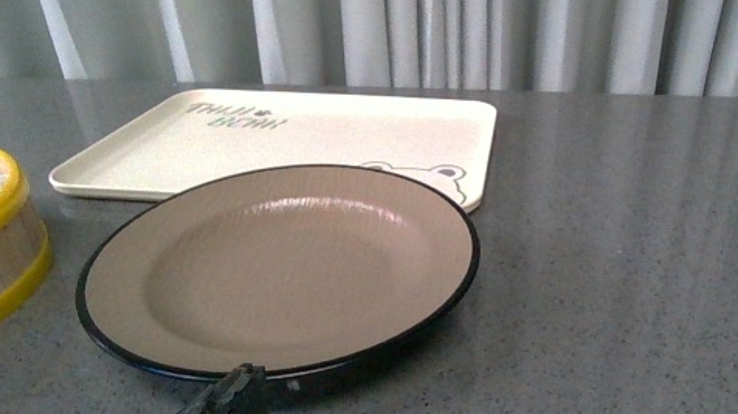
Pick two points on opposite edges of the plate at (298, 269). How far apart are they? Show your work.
Physical size ~ 21.6 cm
Opposite edges: (76, 302), (478, 244)
Apparent size = sqrt((478 - 76)**2 + (302 - 244)**2) = 406 px
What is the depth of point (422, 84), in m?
0.792
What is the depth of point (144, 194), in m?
0.512
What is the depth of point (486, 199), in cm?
52.3
